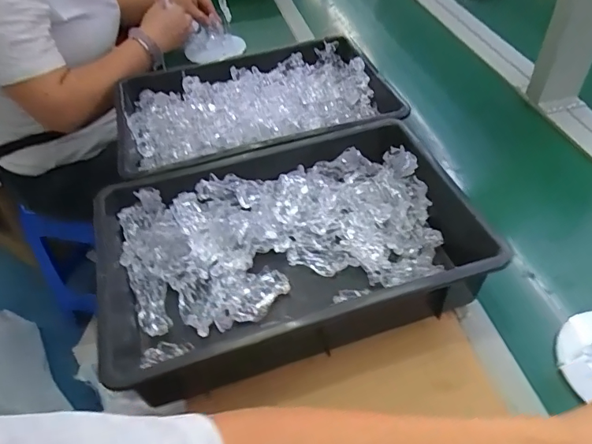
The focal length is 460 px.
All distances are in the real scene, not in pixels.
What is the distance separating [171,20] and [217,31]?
12.8cm

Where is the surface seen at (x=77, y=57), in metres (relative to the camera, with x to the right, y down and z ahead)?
(-0.426, -0.320, 0.905)

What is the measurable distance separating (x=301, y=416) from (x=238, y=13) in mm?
1076

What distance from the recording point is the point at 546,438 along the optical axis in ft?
0.98

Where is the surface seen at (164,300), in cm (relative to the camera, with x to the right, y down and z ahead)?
(-15.5, 9.3, 54.0)

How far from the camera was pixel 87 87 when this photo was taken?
0.75 meters

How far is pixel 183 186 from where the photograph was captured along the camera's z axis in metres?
0.58

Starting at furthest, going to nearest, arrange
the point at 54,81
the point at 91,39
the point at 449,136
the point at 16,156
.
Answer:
1. the point at 449,136
2. the point at 16,156
3. the point at 91,39
4. the point at 54,81

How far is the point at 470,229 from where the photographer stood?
50.9 cm

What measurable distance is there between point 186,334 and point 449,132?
4.932 ft

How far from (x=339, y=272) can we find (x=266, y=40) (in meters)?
0.76

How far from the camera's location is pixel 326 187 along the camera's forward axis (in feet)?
1.89

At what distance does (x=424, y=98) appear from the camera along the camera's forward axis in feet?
5.67

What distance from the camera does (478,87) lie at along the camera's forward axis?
5.142 ft

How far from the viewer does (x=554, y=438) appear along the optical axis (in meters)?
0.30

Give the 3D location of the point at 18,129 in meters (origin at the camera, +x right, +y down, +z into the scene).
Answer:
(-0.536, -0.178, 0.897)

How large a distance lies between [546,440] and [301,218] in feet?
1.18

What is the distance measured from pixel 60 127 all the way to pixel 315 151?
540mm

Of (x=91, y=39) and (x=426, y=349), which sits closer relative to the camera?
(x=426, y=349)

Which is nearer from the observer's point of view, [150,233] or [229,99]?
[150,233]

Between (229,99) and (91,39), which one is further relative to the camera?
(91,39)

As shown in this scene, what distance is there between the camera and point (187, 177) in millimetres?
578

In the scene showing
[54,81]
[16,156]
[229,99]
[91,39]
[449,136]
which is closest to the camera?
[229,99]
